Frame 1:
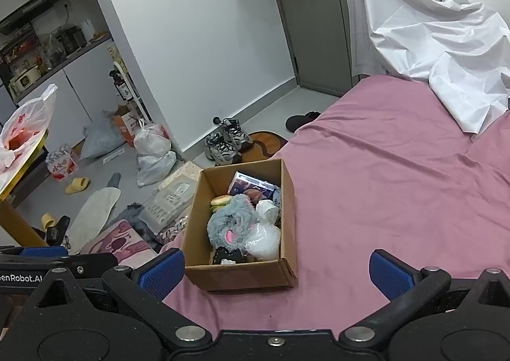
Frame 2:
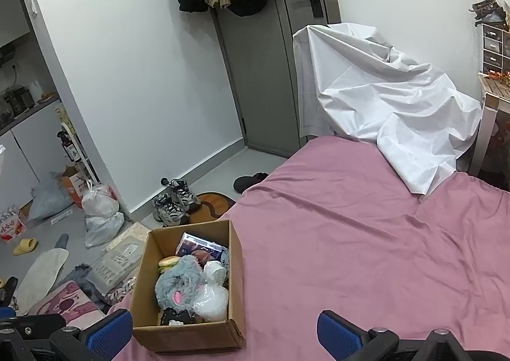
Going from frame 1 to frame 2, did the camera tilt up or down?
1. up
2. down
1. up
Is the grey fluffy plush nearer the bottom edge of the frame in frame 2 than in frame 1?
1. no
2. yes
2. yes
